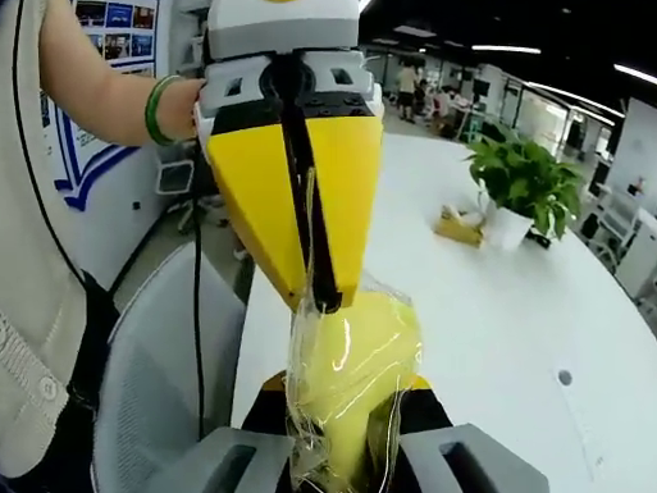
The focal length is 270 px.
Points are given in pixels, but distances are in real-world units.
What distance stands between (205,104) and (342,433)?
5.00 inches

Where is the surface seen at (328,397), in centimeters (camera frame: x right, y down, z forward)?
(-0.1, 4.2, 6.7)

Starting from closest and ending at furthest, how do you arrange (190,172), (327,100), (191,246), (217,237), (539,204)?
1. (327,100)
2. (191,246)
3. (539,204)
4. (190,172)
5. (217,237)

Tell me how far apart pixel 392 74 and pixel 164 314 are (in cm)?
619.7

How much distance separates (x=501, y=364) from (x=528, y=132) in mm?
6353

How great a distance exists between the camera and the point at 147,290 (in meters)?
0.30

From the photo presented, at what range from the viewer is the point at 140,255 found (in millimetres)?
1677

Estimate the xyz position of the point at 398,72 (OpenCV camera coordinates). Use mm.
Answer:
(1471, -3799, 4848)

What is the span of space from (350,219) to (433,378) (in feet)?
1.35

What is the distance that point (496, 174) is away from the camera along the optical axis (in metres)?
0.59

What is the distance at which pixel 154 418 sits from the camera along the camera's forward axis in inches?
9.76

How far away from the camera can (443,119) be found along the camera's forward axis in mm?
4741

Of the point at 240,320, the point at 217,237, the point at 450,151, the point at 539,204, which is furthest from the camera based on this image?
the point at 217,237

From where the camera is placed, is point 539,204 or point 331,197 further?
point 539,204

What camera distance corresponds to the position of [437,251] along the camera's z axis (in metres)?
0.65

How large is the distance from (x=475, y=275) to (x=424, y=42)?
19.810 feet

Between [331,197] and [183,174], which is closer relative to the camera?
[331,197]

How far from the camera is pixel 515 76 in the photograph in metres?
3.92

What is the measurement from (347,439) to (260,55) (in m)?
0.17

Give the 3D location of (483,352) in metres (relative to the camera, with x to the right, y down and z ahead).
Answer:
(0.280, 0.197, 0.408)

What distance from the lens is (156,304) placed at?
30.9 cm

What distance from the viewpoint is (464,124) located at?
4.45 m

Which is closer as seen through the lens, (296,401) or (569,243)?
(296,401)
